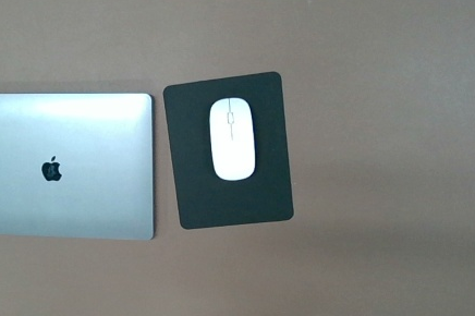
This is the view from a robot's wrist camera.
If one were laid flat on top of the other, which could end up completely hidden from above, the mouse at (231, 133) or the laptop at (50, 165)?
Options: the mouse | the laptop
the mouse
If someone said the mouse at (231, 133) is to the right of the laptop at (50, 165) in this photo, would they be right?
Options: yes | no
yes
Which horizontal direction in the camera image points from the mouse at (231, 133) toward the laptop at (50, 165): left or right?
Options: left | right
left
Along a one-metre shelf, which could you line up more of, end to end: the laptop at (50, 165) or the mouse at (231, 133)?
Options: the laptop | the mouse
the mouse
